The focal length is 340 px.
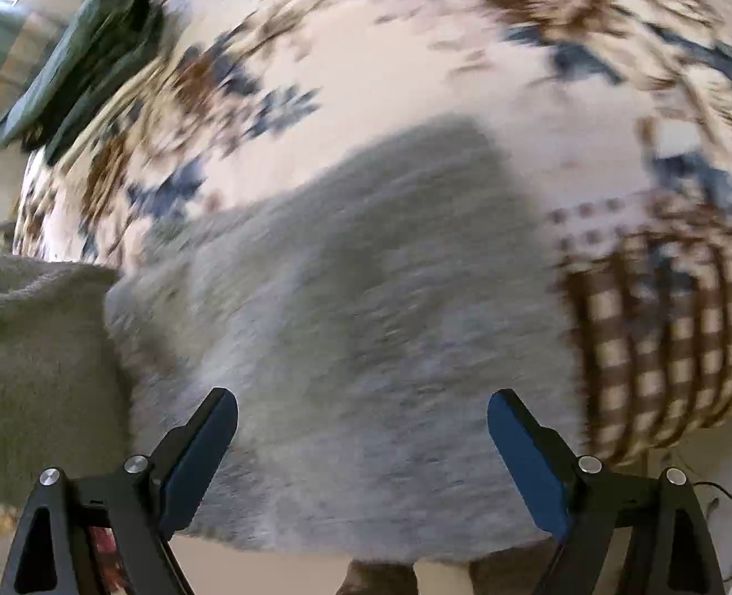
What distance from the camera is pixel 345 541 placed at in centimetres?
17.2

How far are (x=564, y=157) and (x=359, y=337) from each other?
0.580 ft

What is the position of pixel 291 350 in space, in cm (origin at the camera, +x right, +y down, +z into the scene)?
(-4.1, 2.9, 18.7)

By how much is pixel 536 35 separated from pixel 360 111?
0.167 metres

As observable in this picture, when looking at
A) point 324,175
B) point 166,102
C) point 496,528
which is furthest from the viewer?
point 166,102

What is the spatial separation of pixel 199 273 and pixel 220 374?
69 mm

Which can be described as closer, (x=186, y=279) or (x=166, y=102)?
(x=186, y=279)

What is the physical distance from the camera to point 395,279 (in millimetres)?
174

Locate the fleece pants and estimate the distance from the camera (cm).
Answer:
(353,310), 17.9 cm

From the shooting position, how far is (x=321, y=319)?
0.183 m

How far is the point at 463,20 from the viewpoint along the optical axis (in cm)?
21.7

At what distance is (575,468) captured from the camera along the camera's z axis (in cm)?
6.7

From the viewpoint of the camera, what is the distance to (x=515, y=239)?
16.5cm

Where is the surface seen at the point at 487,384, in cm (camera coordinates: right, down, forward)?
(6.1, 4.3, 16.0)

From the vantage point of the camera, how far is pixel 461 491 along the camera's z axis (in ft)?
0.509

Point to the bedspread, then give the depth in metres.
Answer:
[420, 59], 0.231 metres

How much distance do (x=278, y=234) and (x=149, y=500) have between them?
161mm

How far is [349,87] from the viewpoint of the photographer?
0.833 feet

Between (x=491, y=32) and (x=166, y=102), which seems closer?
(x=491, y=32)
